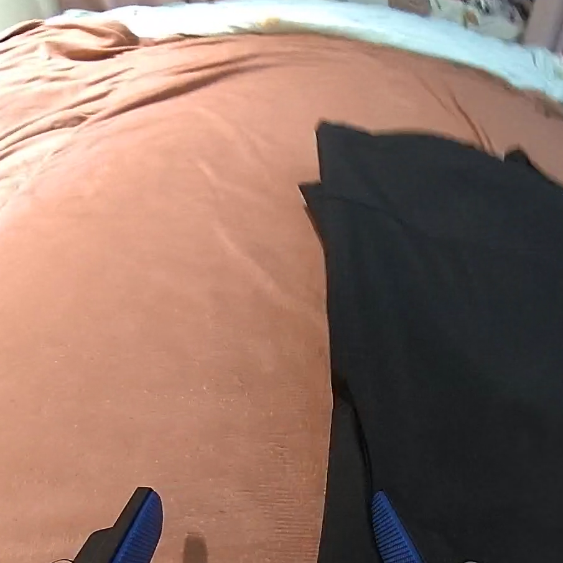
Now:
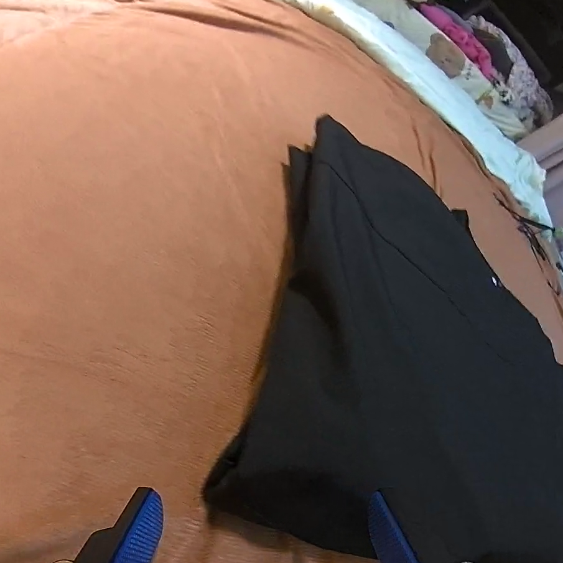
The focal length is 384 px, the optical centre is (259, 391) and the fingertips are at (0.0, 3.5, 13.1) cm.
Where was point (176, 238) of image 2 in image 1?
[211, 369]
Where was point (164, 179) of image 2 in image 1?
[179, 300]
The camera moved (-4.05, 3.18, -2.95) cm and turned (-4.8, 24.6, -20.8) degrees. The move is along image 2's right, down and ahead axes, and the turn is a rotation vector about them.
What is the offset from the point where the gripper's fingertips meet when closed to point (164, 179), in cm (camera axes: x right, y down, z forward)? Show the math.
Match in image 1: (179, 300)
Lens distortion: too large to triangulate
Depth by eye ≈ 18.8 cm
Right of the camera ≈ -5.4 cm
Down from the camera ≈ -12.0 cm
From the fingertips = (right, down, depth) − fingertips = (-5.4, -12.0, 18.8) − (0.0, 3.5, 13.1) = (-5.4, -15.5, 5.7) cm
Between the fingers? no
